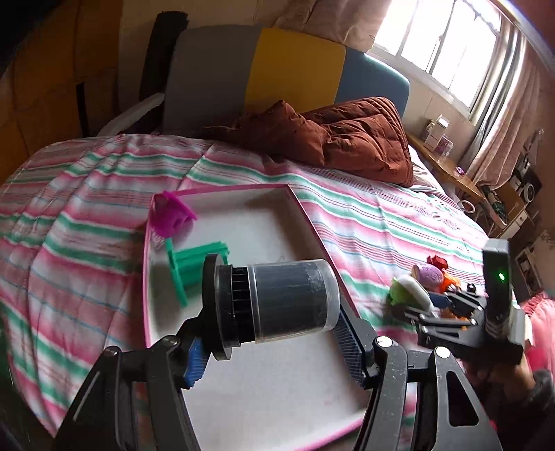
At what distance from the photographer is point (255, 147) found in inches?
15.44

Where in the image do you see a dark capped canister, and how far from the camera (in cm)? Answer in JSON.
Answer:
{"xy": [278, 302], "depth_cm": 9.0}

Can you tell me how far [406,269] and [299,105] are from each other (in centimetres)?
79.6

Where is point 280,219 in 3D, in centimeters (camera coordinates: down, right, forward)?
(-3.1, 0.6, 28.8)

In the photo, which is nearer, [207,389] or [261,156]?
[207,389]

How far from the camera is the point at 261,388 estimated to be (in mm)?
156

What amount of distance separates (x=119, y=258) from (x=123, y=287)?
0.042 m

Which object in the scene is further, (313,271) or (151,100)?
(151,100)

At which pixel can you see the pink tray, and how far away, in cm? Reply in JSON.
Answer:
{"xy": [243, 399], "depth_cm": 14.6}

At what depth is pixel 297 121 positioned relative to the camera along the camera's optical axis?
349mm

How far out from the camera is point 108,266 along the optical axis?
0.194m

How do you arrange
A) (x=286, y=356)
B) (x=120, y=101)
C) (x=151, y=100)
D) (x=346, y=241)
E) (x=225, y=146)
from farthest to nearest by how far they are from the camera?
(x=120, y=101) > (x=151, y=100) > (x=225, y=146) > (x=346, y=241) > (x=286, y=356)

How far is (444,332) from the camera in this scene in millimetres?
141

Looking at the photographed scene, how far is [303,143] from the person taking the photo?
371 mm

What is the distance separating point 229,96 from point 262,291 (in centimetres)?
92.8

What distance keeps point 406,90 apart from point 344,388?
1183mm

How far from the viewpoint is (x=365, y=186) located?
0.422 metres

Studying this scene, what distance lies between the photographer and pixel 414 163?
588mm

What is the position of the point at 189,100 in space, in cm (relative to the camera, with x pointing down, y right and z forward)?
(-62.7, -37.8, 73.0)
